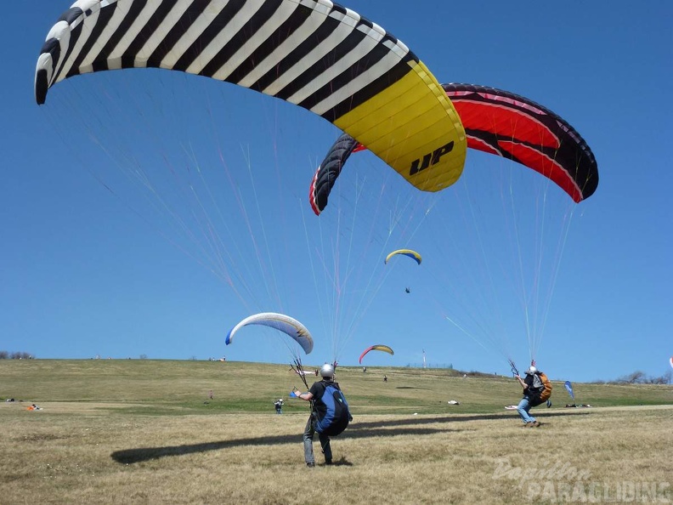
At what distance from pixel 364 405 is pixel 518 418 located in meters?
18.2

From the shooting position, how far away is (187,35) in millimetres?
10328

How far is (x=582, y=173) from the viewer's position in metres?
16.1

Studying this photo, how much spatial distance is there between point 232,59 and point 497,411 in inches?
617

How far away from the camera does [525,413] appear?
502 inches

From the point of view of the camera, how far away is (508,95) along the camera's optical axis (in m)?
14.6

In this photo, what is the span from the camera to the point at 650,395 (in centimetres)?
4712

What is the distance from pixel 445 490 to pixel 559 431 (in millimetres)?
5053

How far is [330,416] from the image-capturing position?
8.83 m

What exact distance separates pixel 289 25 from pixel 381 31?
67.0 inches

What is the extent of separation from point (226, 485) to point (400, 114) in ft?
25.5

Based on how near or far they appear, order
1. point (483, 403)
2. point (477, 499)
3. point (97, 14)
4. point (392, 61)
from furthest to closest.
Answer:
point (483, 403)
point (392, 61)
point (97, 14)
point (477, 499)

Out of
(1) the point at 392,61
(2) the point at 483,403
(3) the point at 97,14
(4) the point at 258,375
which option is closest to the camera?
(3) the point at 97,14

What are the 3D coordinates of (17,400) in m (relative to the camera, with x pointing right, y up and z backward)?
(-19.23, -8.89, -36.38)

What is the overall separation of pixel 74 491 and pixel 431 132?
8916 mm

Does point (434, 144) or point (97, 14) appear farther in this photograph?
point (434, 144)

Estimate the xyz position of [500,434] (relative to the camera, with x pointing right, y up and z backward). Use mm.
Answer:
(2975, -3315, -10977)

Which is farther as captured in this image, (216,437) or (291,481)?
(216,437)

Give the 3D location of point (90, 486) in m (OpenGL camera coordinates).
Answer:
(-3.12, -2.97, -7.65)

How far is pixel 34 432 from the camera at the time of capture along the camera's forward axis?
36.7ft

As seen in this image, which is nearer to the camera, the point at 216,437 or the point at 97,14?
the point at 97,14

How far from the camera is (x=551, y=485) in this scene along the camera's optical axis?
291 inches

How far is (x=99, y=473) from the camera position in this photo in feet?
27.3
